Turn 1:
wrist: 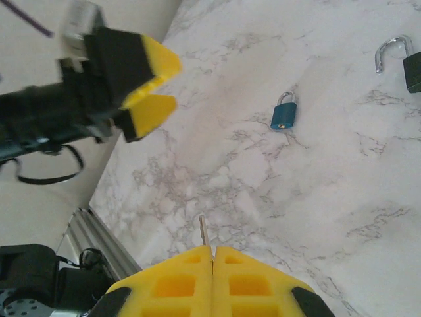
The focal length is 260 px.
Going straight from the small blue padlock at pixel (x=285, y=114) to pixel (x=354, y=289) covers 0.162 m.
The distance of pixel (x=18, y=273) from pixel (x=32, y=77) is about 0.439 m.
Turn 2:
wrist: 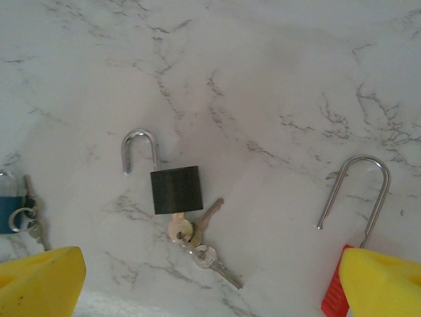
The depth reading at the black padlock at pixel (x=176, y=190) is 0.163 m.
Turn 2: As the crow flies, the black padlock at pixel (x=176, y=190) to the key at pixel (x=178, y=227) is 0.025 m.
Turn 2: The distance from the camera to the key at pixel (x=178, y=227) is 0.167 m.
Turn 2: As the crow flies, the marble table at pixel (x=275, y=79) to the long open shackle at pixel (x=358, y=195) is 0.096 m.
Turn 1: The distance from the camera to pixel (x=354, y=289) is 0.175 m.
